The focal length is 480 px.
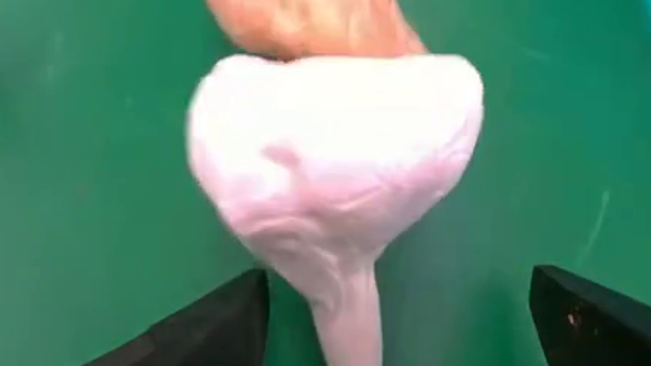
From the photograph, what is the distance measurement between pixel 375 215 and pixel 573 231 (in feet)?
0.24

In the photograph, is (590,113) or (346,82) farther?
(590,113)

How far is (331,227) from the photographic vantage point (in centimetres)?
8.4

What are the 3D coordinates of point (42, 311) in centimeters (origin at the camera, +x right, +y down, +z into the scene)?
(-6.9, 3.2, 11.7)

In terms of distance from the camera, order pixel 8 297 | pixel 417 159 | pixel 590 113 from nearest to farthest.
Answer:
1. pixel 417 159
2. pixel 8 297
3. pixel 590 113

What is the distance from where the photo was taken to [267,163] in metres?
0.08

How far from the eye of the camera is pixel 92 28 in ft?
0.47

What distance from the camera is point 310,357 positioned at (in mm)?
115

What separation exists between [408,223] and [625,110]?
0.10 m

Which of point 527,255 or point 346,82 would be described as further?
point 527,255

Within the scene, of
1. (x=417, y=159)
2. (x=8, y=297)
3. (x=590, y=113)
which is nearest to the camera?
(x=417, y=159)

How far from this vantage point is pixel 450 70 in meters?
0.09

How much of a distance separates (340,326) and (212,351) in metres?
0.03

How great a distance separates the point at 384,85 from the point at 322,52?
0.03 metres

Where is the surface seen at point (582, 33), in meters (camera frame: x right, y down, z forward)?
(0.081, -0.047, 0.149)

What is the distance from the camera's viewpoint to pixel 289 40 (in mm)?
110

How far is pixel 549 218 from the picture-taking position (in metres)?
0.13

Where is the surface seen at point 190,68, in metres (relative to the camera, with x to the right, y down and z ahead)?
(-0.038, -0.032, 0.139)

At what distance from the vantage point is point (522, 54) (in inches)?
5.73

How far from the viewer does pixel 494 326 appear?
0.389 ft

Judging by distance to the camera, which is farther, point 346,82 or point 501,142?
point 501,142

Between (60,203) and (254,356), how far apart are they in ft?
0.23

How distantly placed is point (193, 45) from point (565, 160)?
0.11 m
